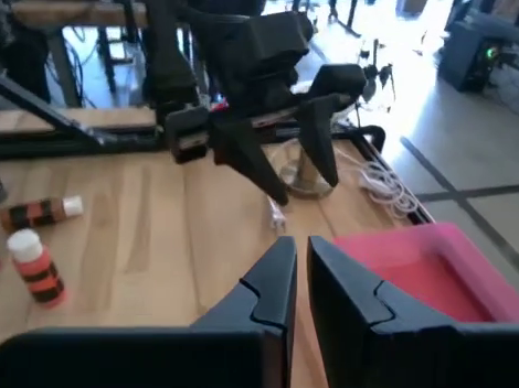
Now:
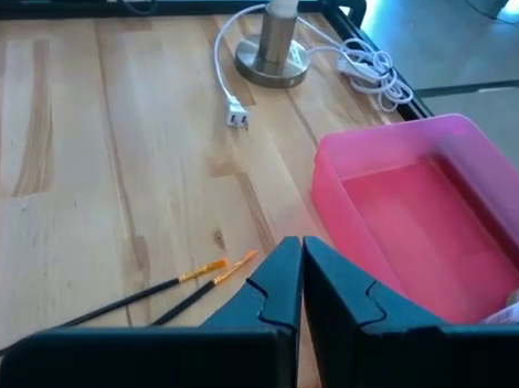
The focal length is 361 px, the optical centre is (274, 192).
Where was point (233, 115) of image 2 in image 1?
[275, 220]
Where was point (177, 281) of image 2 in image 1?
hidden
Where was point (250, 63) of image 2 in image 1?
[289, 181]
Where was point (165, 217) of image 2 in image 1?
[222, 294]
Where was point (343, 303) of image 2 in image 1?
on the gripper
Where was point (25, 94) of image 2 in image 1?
[135, 204]
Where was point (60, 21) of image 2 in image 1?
[159, 153]
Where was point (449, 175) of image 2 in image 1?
[449, 271]
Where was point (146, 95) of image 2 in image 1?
[214, 205]
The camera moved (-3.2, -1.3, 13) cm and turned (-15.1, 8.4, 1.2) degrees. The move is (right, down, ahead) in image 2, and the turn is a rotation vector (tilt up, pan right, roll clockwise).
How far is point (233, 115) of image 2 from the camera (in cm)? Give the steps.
In image 1: (275, 220)
Lens distortion: small
Corrected for the turn = (275, 220) rotated by (15.1, -8.4, -1.2) degrees = (221, 124)
Parallax in x = 221 − 233 = -12 px
Pixels from centre = 221 − 274 = -53 px
Depth = (focal length × move right − pixels from centre × move ahead) / parallax = (361 × (-3.2) − (-53) × 13) / (-12) = (-1155.2 − (-689)) / (-12) = -466.2 / (-12) = 38.9 cm
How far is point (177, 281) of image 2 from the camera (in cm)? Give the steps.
In image 1: hidden, so can't triangulate
Depth by eye ≈ 28.9 cm
